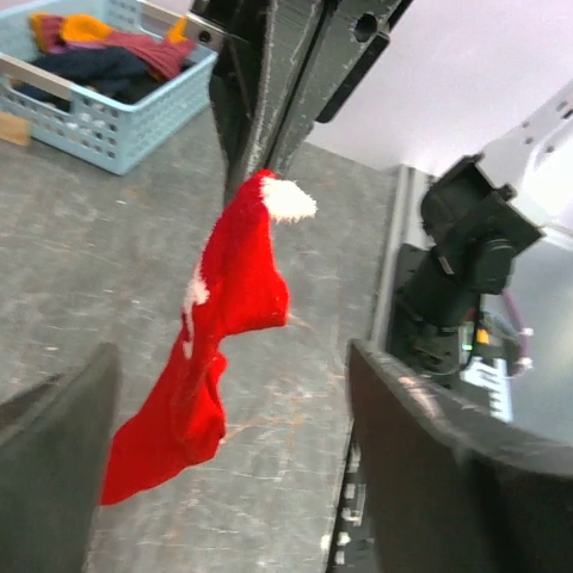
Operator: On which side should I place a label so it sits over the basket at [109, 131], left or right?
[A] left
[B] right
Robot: [A] left
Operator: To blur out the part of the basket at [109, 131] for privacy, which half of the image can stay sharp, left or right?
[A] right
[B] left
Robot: [A] right
